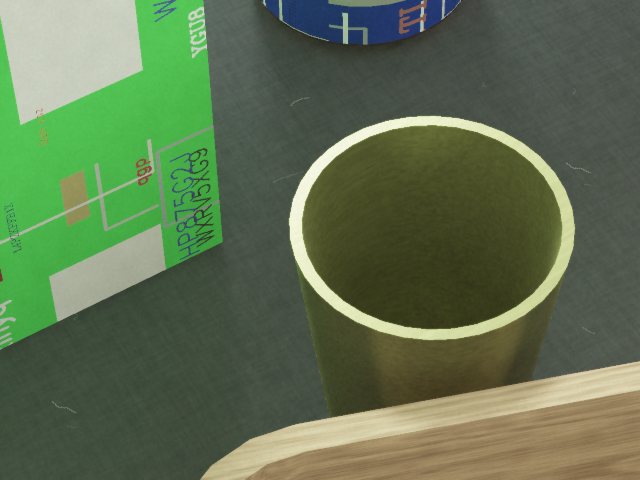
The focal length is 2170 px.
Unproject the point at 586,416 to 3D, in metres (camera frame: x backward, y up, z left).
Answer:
(-0.522, -0.042, -0.064)

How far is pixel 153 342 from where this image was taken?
2.070ft

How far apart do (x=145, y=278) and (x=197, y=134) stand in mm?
56

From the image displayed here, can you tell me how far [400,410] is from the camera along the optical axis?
0.515 metres

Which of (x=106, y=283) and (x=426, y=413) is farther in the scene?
(x=106, y=283)

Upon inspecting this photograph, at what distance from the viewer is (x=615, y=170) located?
0.668 m

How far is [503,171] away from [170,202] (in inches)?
4.47

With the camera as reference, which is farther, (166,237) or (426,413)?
(166,237)

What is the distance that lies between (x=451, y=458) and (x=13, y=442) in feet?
0.480

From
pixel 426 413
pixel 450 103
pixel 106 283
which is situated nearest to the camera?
pixel 426 413

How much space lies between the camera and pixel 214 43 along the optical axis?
0.703 m

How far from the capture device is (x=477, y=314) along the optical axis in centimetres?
59.7

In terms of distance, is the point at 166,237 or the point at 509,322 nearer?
the point at 509,322

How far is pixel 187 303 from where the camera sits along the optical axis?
639 mm

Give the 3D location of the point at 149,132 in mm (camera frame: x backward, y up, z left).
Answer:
(-597, 30, 47)

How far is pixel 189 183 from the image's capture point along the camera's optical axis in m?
0.623

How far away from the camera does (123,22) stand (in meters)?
0.560

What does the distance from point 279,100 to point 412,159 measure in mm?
134

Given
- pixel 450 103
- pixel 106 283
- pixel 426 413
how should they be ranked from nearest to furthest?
pixel 426 413
pixel 106 283
pixel 450 103

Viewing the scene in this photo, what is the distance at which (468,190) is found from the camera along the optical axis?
1.860 ft

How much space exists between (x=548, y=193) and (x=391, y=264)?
6.2cm

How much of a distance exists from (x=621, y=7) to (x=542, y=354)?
142mm

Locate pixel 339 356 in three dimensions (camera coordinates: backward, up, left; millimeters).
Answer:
(-539, -29, -5)
